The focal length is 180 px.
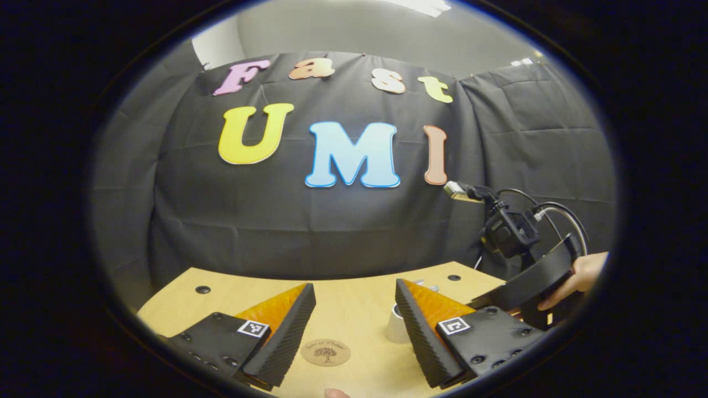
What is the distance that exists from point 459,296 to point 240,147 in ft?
3.530

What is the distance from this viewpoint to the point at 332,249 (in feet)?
2.414

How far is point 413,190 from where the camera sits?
0.813 m

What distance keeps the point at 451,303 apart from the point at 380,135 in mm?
812

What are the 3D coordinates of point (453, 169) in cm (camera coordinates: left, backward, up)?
(-57.7, -89.6, 22.7)

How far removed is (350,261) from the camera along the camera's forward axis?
0.760 m

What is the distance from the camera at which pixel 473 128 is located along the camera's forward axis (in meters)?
0.899

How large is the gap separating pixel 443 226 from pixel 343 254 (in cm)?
56.5

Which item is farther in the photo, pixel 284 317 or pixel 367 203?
pixel 367 203

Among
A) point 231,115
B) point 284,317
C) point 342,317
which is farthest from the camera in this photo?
point 231,115

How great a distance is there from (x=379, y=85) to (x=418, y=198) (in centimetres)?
73.6

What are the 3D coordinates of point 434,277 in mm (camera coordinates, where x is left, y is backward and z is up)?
(-329, -613, -341)

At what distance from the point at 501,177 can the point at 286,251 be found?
1.281 m

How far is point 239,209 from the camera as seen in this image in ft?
2.071

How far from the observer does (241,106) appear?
1.952 ft

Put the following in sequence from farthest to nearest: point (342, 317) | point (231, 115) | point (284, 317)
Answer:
1. point (231, 115)
2. point (342, 317)
3. point (284, 317)

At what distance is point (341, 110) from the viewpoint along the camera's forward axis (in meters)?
0.721

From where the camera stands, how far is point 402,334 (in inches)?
9.91

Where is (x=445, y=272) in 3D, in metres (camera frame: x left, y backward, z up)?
(-0.403, -0.651, -0.342)

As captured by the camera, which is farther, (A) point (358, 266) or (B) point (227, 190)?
(A) point (358, 266)

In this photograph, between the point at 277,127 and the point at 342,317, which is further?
the point at 277,127

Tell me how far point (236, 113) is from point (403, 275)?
44.24 inches

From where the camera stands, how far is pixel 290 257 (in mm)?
690
